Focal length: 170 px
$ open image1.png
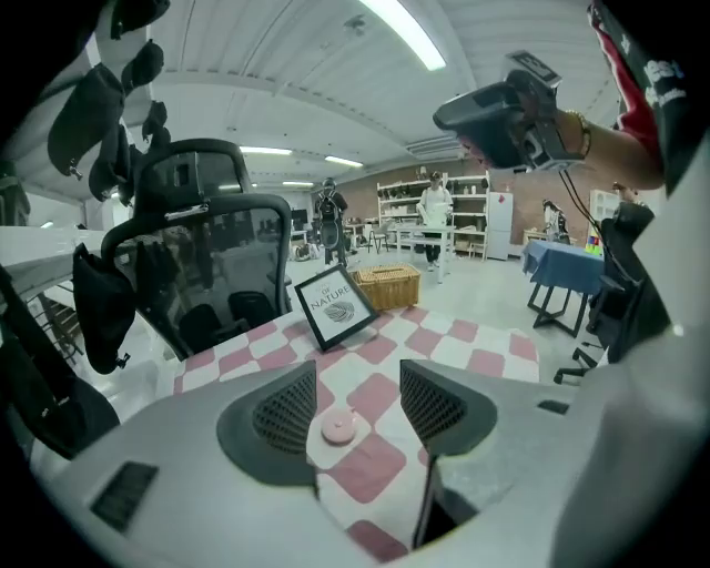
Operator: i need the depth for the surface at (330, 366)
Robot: The camera sees the surface at (330, 366) at a depth of 31cm.
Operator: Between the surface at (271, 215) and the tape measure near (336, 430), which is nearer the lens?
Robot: Of the surface at (271, 215) and the tape measure near (336, 430), the one nearer the lens is the tape measure near (336, 430).
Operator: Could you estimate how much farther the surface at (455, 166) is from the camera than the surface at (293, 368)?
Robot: The surface at (455, 166) is farther from the camera than the surface at (293, 368) by 320cm.
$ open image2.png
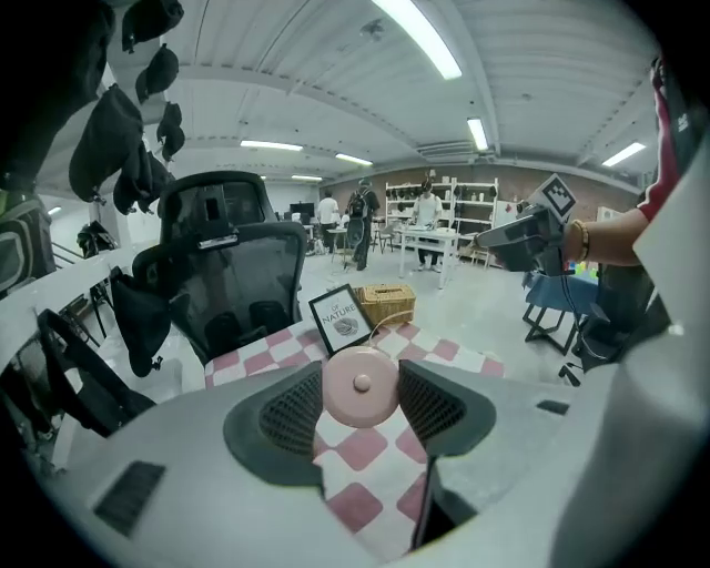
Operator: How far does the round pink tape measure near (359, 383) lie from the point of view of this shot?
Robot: In this image, the depth of the round pink tape measure near (359, 383) is roughly 10cm.
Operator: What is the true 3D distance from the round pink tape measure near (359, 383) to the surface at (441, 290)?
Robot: The direct distance between the round pink tape measure near (359, 383) and the surface at (441, 290) works out to 252cm.
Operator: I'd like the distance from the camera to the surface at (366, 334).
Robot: In this image, the depth of the surface at (366, 334) is roughly 46cm.
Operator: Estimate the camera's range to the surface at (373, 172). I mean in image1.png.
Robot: The z-distance from the camera to the surface at (373, 172) is 467cm.
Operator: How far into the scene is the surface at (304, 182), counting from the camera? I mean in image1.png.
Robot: From the lens, the surface at (304, 182) is about 500cm away.
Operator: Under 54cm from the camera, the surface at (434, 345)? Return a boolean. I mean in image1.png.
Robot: True
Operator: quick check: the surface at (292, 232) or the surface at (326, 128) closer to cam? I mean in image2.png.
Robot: The nearer to the camera, of the surface at (292, 232) and the surface at (326, 128), is the surface at (292, 232).
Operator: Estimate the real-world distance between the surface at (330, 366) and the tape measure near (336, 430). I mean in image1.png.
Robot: A string stretched from the surface at (330, 366) to the tape measure near (336, 430) would measure 13cm.
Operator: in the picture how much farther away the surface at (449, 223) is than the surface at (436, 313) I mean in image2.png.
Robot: Seen from the camera, the surface at (449, 223) lies further off than the surface at (436, 313) by about 191cm.
